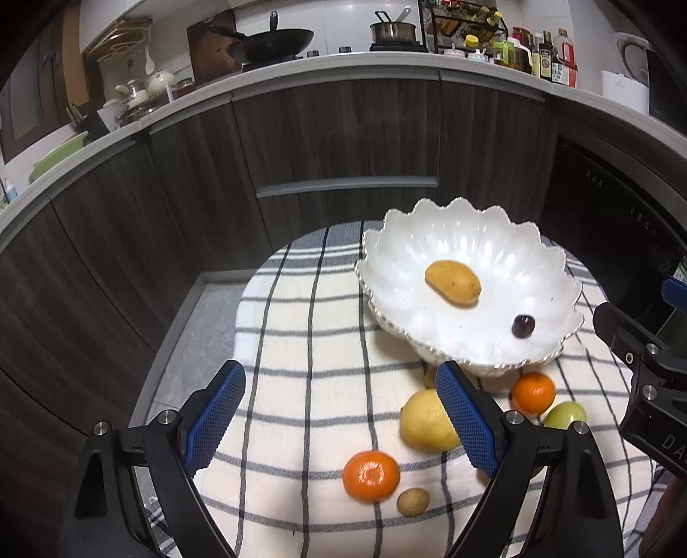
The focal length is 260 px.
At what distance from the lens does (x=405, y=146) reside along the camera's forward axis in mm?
687

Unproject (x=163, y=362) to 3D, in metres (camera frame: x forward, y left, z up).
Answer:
(0.833, 0.680, -0.281)

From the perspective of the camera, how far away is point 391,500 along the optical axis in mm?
169

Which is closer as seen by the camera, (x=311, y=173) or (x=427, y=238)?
(x=427, y=238)

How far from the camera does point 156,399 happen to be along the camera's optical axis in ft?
2.47

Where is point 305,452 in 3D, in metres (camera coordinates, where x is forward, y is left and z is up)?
(0.211, 0.032, -0.150)

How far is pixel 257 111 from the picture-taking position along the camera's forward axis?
2.063ft

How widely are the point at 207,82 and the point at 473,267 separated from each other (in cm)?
147.7

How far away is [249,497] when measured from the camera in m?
0.18

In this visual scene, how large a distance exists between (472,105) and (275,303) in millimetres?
758

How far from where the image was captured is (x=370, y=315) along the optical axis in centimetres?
32.3

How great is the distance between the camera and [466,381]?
88 mm

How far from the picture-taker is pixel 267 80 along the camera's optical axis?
1.834 ft

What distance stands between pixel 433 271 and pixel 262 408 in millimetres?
257

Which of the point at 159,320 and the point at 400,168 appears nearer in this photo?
the point at 400,168

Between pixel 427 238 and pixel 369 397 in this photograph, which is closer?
pixel 369 397

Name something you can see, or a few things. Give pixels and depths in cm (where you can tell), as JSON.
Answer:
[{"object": "yellow mango", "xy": [452, 283], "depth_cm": 29.4}, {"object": "wok", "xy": [280, 41]}, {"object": "white scalloped bowl", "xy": [433, 344]}, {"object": "dark cherry", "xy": [523, 325], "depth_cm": 24.8}, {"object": "small tan fruit", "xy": [413, 500], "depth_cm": 15.2}, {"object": "checked cloth", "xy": [300, 344], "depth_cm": 30.3}]

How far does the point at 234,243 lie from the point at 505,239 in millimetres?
934
